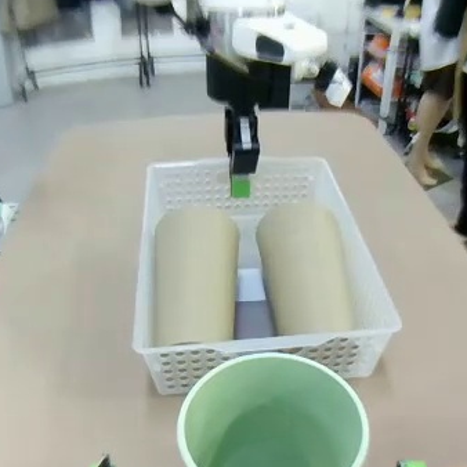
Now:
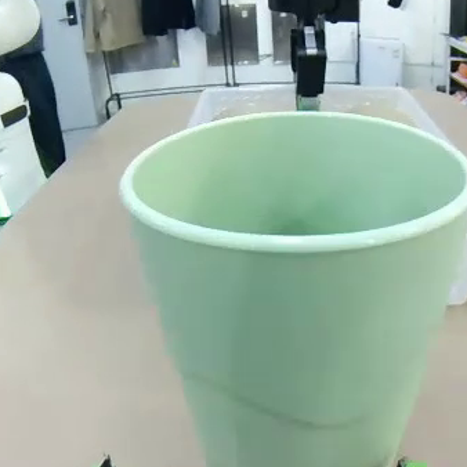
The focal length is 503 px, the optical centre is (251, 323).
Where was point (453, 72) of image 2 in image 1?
[367, 43]
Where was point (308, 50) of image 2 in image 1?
[244, 145]
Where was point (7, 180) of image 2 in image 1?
out of view
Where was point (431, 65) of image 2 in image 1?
[345, 33]
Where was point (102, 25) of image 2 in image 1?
[17, 2]
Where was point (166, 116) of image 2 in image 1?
[103, 155]
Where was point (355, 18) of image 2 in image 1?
[286, 105]
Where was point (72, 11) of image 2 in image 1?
out of view
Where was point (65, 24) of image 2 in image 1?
out of view
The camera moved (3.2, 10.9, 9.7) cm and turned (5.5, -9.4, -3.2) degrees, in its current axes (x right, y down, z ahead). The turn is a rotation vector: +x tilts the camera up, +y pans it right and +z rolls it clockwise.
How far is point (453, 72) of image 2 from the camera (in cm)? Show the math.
In image 1: (367, 43)
Lens distortion: too large to triangulate
Estimated depth: about 267.3 cm
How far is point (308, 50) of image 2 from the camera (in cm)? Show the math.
In image 1: (244, 145)
Lens distortion: too large to triangulate
Estimated depth: about 39.7 cm
